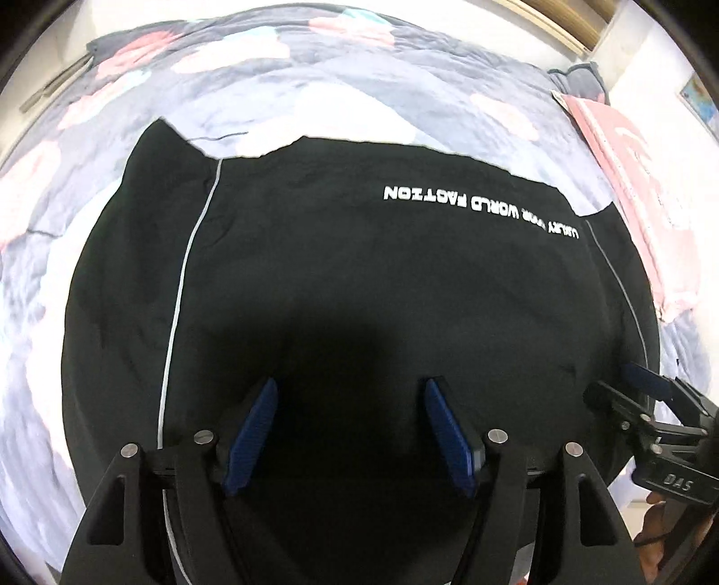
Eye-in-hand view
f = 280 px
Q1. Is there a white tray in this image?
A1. No

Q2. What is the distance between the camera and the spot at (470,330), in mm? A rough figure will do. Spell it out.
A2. One hundred twenty millimetres

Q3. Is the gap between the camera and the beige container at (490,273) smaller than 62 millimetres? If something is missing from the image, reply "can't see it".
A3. can't see it

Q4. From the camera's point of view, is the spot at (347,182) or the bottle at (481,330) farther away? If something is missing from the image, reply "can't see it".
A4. can't see it

